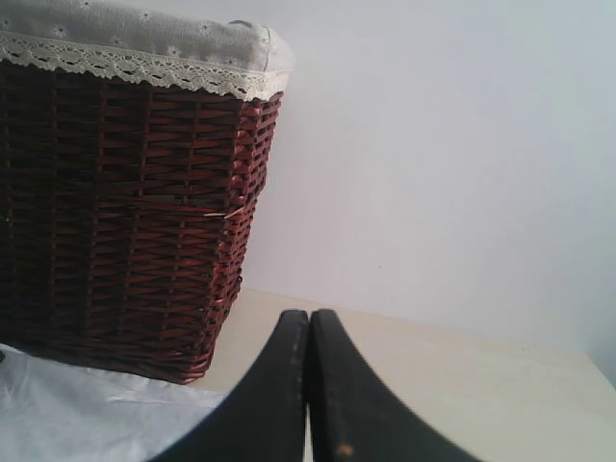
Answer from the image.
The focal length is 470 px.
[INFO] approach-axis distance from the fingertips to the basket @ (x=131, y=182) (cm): 32.1
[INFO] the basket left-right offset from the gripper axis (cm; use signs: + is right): -15.7
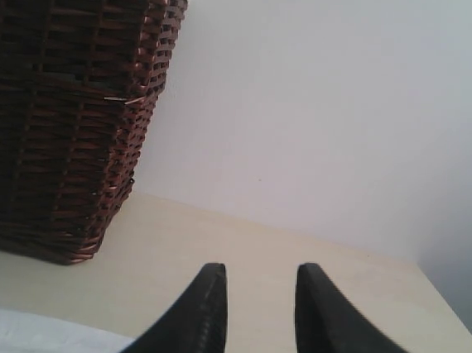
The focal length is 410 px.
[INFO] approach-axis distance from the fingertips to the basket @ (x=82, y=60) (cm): 28.8
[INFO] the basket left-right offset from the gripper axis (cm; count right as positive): -15.8
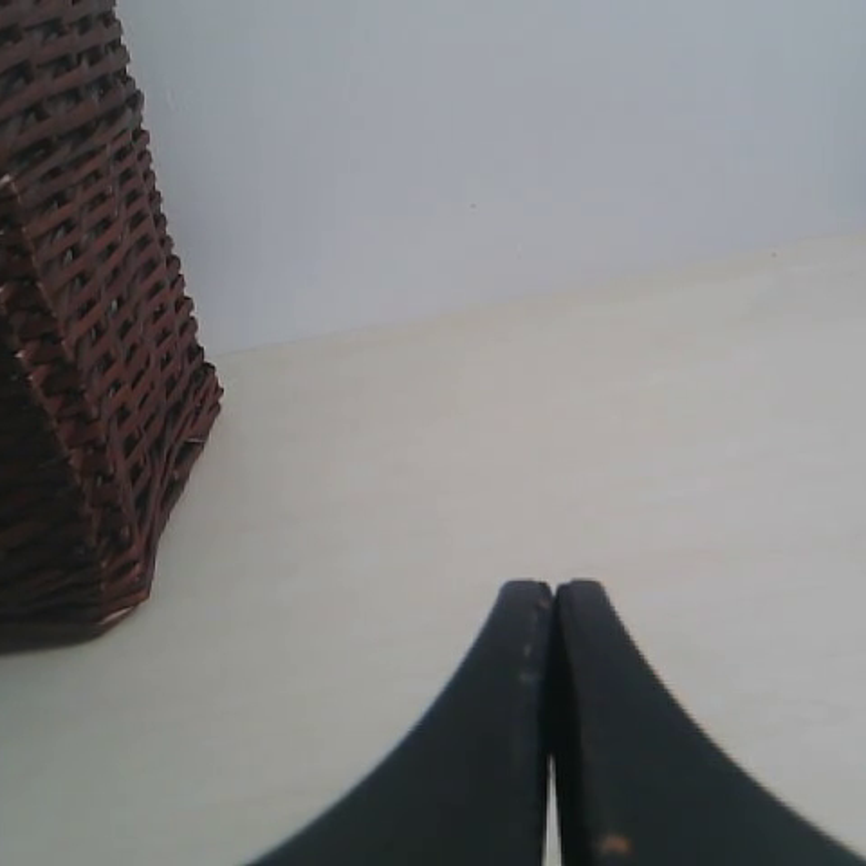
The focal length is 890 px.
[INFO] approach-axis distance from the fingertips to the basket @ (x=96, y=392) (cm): 25.8
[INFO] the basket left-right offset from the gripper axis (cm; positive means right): -18.8
